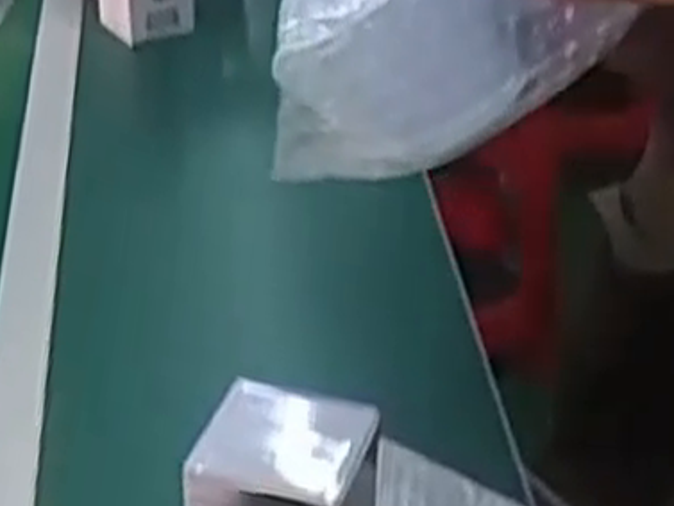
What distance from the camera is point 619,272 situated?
1.182 meters

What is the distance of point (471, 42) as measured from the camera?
415 millimetres

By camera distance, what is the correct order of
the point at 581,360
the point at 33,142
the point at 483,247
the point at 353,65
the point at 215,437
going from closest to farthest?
the point at 353,65, the point at 215,437, the point at 581,360, the point at 33,142, the point at 483,247

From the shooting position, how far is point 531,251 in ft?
6.283

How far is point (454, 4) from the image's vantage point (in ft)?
1.344

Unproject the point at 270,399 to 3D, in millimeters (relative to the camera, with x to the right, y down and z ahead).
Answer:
(-31, 70, 661)

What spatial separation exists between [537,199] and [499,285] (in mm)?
270

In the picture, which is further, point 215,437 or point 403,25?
point 215,437

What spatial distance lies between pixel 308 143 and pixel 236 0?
1019mm

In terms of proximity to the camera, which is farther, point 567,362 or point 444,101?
point 567,362

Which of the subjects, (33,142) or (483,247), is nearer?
(33,142)

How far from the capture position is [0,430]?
1.623 m

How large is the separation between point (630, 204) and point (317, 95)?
814 mm

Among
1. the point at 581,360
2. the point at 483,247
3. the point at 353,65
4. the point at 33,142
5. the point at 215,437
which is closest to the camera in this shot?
the point at 353,65

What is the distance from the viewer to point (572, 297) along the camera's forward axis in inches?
47.51

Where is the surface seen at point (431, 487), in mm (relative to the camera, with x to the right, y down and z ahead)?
(56, 139, 827)

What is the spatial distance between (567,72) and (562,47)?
0.039ft

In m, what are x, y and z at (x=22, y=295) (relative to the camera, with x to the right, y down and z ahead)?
(-0.358, 0.049, 1.578)

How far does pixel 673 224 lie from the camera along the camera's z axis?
3.801 ft

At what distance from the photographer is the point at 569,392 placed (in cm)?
120.5

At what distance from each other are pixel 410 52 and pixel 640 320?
0.828m

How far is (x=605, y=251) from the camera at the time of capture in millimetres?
1180

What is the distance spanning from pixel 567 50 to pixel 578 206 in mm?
768
